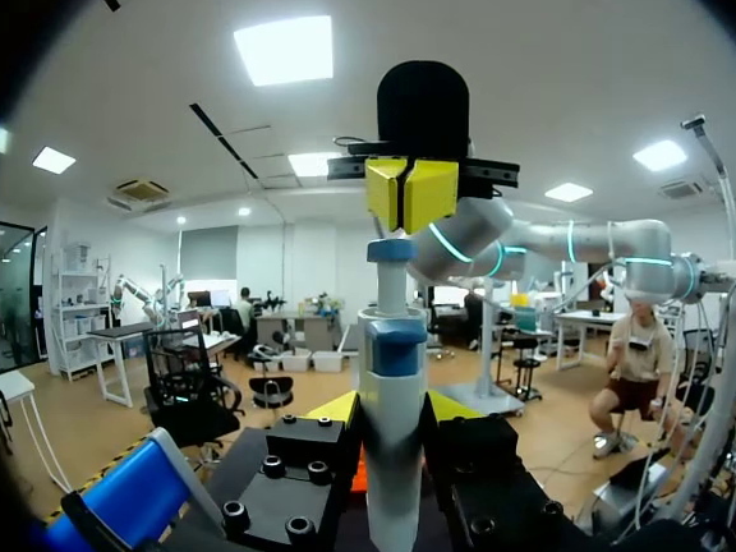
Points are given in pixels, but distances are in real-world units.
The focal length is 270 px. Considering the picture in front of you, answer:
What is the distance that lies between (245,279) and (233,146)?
3.371m

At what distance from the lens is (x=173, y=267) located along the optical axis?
5.120 meters

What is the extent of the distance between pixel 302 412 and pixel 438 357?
2.590 metres

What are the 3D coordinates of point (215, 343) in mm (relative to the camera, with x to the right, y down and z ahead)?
(-1213, 505, 1852)

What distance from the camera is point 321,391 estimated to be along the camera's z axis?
2.869m

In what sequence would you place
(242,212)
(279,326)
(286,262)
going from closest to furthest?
(279,326)
(242,212)
(286,262)

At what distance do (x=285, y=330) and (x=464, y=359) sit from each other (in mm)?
2832

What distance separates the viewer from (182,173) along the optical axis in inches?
104.83

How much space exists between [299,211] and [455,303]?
11.439ft

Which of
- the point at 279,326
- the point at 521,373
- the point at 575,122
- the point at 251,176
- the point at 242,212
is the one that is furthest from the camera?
the point at 242,212

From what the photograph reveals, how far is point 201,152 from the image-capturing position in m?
2.320

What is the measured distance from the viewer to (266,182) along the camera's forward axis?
348.5 centimetres

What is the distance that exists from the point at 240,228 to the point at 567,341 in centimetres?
671.0

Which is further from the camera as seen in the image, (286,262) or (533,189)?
(286,262)

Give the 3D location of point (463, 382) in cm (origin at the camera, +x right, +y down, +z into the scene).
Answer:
(115.0, 130.0, 298.5)

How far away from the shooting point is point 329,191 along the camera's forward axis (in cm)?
378.3

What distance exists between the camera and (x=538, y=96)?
1.479 metres

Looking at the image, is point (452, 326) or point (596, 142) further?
point (452, 326)

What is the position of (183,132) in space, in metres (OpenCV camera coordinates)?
(-1.766, -1.374, 1.854)

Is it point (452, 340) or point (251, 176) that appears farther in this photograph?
point (452, 340)

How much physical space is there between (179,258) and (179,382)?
508.6 centimetres

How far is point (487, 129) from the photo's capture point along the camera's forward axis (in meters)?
2.159

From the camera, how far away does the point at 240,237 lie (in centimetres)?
527.9
